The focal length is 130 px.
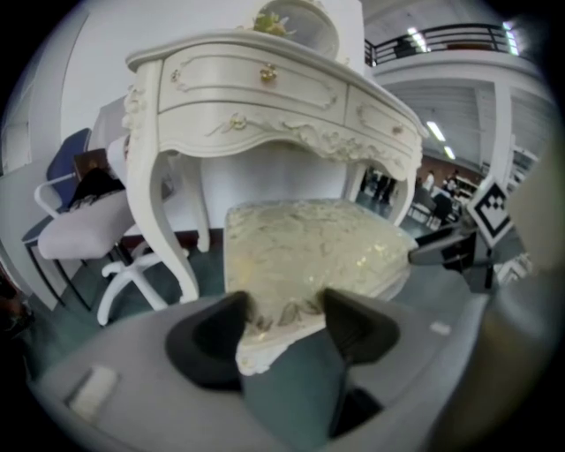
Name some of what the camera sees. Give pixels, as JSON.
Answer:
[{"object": "dressing table", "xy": [266, 89]}]

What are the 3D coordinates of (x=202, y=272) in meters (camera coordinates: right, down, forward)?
(-0.401, 0.223, 0.573)

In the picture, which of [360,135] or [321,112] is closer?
[321,112]

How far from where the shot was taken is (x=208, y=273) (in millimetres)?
573

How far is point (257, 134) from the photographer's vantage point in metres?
0.215

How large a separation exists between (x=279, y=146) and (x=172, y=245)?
2.046 feet

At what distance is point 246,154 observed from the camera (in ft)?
1.941

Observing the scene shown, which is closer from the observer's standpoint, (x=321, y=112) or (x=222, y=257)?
(x=321, y=112)

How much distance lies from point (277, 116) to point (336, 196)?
0.769m

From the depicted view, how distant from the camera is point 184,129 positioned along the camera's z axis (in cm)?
16.6

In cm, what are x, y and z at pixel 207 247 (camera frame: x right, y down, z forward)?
(-43.6, 11.7, 68.2)

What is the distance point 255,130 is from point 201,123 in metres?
0.095

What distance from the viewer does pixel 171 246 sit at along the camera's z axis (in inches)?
10.75

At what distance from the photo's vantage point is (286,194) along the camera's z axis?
0.767 metres

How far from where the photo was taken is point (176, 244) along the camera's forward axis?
29.7cm

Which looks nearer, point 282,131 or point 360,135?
point 282,131

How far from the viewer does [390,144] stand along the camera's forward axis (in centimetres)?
30.9

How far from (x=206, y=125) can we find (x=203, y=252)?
679mm
